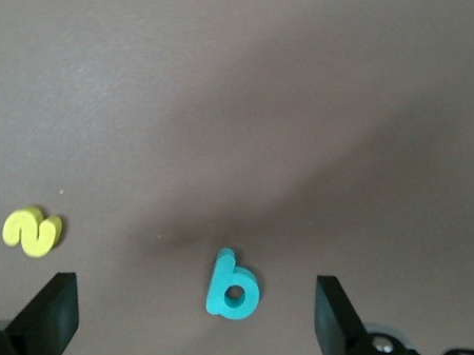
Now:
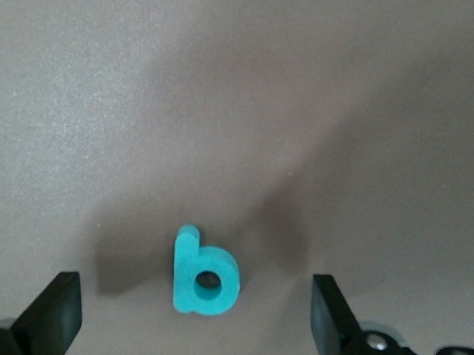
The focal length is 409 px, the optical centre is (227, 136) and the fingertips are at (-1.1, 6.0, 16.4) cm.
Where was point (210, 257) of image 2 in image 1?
[240, 275]
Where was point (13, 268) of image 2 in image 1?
[85, 256]
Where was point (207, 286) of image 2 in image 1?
[232, 296]
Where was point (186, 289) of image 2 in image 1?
[218, 296]
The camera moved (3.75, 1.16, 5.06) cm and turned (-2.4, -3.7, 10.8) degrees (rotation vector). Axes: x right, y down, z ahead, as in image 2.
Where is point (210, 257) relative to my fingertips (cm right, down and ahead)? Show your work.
In image 1: (240, 275)
Lens distortion: small
Corrected for the turn = (240, 275) rotated by (2.4, 3.7, -10.8) degrees = (290, 250)
Shift in x = 290 - 210 = 80 px
Pixels from centre = 290 - 227 = 63 px
Depth = (focal length × move right - pixels from centre × move ahead) / shift = (409 × 3.75 - 63 × 5.06) / 80 = (1533.75 - 318.78) / 80 = 1214.97 / 80 = 15.2 cm
Right of the camera = (x - centre x) × depth / focal length = (210 - 227) × 15.2 / 409 = -0.6 cm
Down from the camera = (y - centre y) × depth / focal length = (257 - 136) × 15.2 / 409 = 4.5 cm
From the fingertips = (right, down, depth) - fingertips = (-0.6, 4.5, 15.2) - (-1.1, 6.0, 16.4) = (0.5, -1.5, -1.2) cm
Between the fingers? maybe
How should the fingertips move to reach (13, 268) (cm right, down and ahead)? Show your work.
In image 1: (85, 256)
Lens distortion: small
Corrected for the turn = (85, 256) rotated by (2.4, 3.7, -10.8) degrees = (138, 257)
Shift in x = 138 - 13 = 125 px
Pixels from centre = 138 - 227 = -89 px
Depth = (focal length × move right - pixels from centre × move ahead) / shift = (409 × 3.75 - (-89) × 5.06) / 125 = (1533.75 - (-450.34)) / 125 = 1984.09 / 125 = 15.9 cm
Right of the camera = (x - centre x) × depth / focal length = (13 - 227) × 15.9 / 409 = -8.3 cm
Down from the camera = (y - centre y) × depth / focal length = (268 - 136) × 15.9 / 409 = 5.1 cm
From the fingertips = (right, down, depth) - fingertips = (-8.3, 5.1, 15.9) - (-1.1, 6.0, 16.4) = (-7.2, -0.9, -0.5) cm
Between the fingers? no
